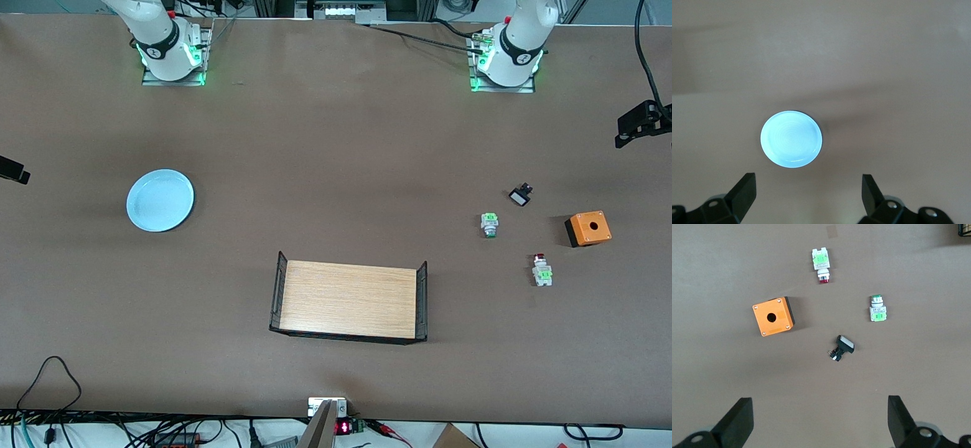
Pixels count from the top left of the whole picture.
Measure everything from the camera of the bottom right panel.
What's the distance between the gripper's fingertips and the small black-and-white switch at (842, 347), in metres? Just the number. 0.412
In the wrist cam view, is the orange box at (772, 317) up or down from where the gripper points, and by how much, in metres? up: 0.025
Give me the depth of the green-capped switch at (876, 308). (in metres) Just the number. 0.565
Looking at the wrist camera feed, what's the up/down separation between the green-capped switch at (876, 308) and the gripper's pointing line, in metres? up: 0.044
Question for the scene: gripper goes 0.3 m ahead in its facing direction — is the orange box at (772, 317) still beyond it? yes
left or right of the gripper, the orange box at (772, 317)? left
